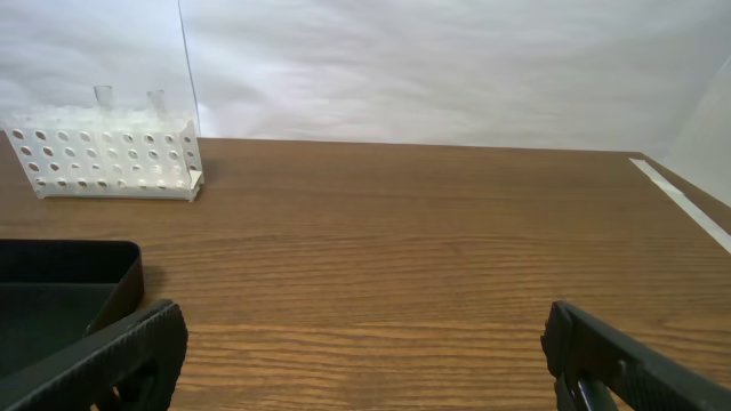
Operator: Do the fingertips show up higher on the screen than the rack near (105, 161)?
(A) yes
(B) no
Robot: B
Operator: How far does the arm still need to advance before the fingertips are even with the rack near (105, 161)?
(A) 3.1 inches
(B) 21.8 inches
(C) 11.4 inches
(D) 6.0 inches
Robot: C
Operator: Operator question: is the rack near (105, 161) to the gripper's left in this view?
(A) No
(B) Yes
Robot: B
